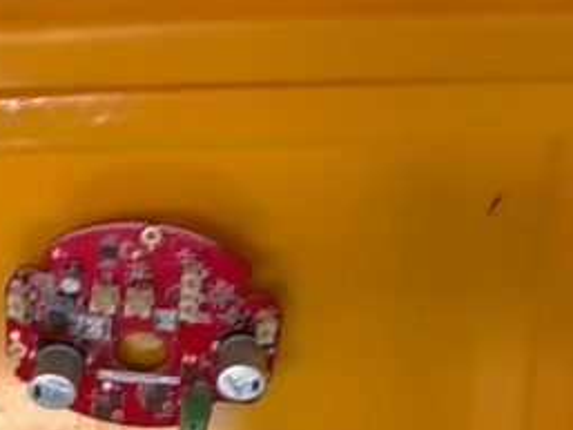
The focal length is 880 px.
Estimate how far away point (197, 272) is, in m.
0.278
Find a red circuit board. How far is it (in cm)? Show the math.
Position in the image: (92, 288)
Opposite edges: (7, 325), (279, 325)
Apparent size = 279 - 7 = 272 px
Physical size ~ 9.2 cm
Distance = focal length * physical size / apparent size = 880 * 9.2 / 272 = 29.8 cm
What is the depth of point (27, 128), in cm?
21.1
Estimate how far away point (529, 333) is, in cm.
31.0
